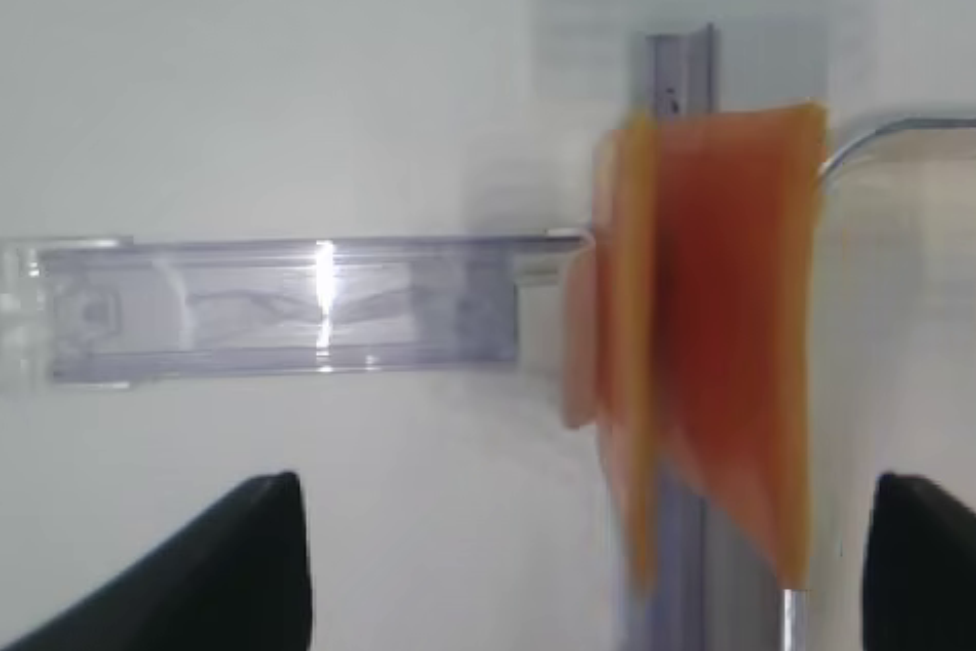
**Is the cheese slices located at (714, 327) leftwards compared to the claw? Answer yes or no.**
no

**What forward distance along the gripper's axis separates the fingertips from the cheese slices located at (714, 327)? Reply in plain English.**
Around 0.084 m to go.

